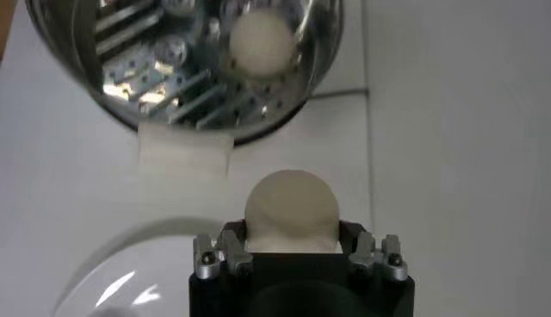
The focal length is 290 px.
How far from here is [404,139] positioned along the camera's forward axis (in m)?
0.548

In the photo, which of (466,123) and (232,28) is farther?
(466,123)

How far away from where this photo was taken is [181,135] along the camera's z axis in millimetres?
265

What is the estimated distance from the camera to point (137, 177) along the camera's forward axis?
0.431 metres

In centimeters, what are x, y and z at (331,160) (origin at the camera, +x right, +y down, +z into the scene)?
(9.3, -0.2, 50.9)

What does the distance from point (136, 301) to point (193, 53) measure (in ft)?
1.106

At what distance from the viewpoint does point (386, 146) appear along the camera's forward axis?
53.6 cm

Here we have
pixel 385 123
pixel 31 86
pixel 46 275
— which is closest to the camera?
pixel 46 275

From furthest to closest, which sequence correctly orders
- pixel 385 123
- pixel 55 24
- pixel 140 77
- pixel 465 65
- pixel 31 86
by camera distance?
pixel 465 65, pixel 385 123, pixel 31 86, pixel 140 77, pixel 55 24

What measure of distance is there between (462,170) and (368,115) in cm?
22.2

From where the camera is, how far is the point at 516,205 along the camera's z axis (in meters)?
0.572

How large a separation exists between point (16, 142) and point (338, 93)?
1.702 ft

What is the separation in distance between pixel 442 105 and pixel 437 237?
267mm

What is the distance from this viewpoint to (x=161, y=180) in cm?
43.7

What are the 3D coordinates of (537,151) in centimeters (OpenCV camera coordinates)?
(55.9, -2.3, 61.1)

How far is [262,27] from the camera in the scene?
12.38 inches

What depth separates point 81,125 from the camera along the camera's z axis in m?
0.429

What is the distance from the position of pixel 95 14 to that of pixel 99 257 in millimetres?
313

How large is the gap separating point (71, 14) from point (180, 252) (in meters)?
0.315

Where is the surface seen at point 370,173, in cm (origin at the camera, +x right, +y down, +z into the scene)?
(16.8, 2.1, 52.1)

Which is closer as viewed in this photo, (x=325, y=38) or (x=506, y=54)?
(x=325, y=38)

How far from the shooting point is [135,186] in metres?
0.427

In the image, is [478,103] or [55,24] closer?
[55,24]
